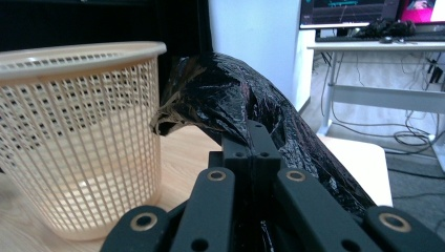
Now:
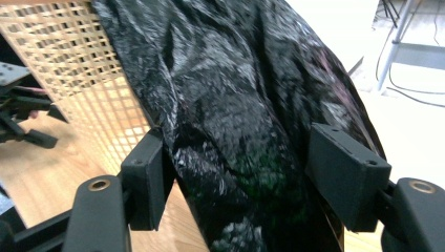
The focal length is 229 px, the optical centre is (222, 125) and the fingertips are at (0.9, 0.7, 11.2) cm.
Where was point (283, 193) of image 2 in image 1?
[159, 222]
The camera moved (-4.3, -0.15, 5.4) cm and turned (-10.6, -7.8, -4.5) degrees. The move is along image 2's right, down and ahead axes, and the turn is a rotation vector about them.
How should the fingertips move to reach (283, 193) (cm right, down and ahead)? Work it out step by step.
Match in image 1: (159, 222)
Lens distortion: small
Without the rotation = (159, 222) rotated by (10.6, 7.8, 4.5) degrees = (189, 170)
Parallax in x = 189 - 283 = -94 px
Pixels from centre = 189 - 222 = -33 px
Depth = (focal length × move right - pixels from centre × move ahead) / parallax = (229 × (-4.3) - (-33) × 5.4) / (-94) = (-984.7 - (-178.2)) / (-94) = -806.5 / (-94) = 8.6 cm
Right of the camera = (x - centre x) × depth / focal length = (283 - 222) × 8.6 / 229 = 2.3 cm
Down from the camera = (y - centre y) × depth / focal length = (193 - 125) × 8.6 / 229 = 2.6 cm
From the fingertips = (right, down, depth) - fingertips = (2.3, 2.6, 8.6) - (0.9, 0.7, 11.2) = (1.4, 1.9, -2.6) cm
Between the fingers? maybe
